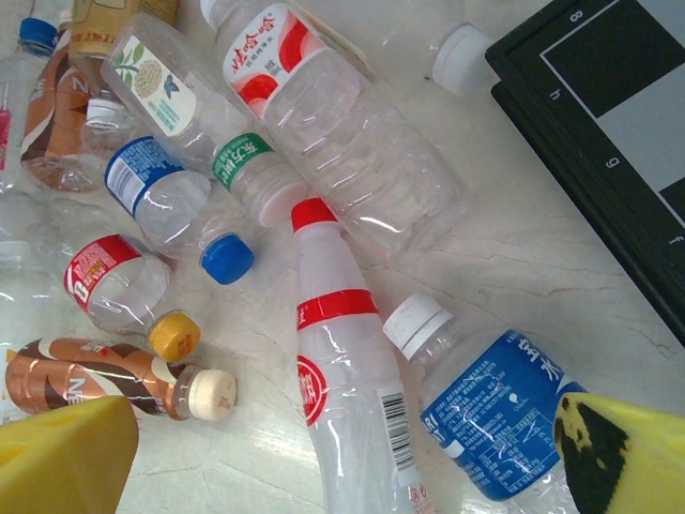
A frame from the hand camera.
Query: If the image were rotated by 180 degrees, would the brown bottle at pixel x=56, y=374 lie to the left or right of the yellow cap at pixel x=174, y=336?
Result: right
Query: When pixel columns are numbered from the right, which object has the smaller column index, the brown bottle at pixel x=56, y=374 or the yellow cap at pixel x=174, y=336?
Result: the yellow cap
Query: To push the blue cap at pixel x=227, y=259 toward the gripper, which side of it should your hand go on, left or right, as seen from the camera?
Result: left
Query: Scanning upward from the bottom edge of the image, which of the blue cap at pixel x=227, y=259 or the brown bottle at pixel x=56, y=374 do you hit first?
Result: the brown bottle
